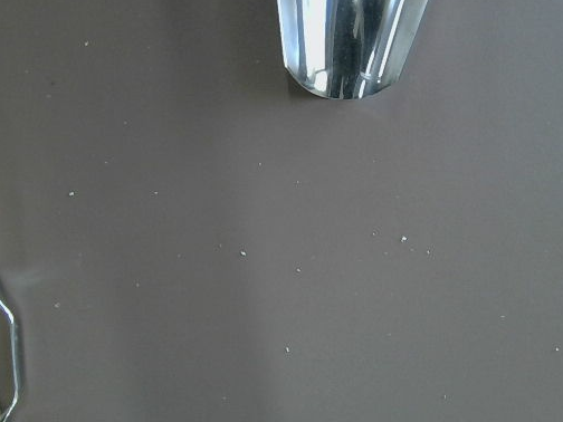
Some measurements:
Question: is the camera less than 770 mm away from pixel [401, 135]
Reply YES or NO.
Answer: YES

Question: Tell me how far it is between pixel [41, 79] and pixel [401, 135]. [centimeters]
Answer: 23.1 cm

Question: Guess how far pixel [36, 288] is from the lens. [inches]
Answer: 13.5 in

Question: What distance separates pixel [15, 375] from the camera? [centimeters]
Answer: 34.7 cm

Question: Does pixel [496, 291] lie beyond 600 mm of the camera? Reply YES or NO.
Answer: NO

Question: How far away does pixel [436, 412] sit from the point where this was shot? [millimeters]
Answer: 337 mm

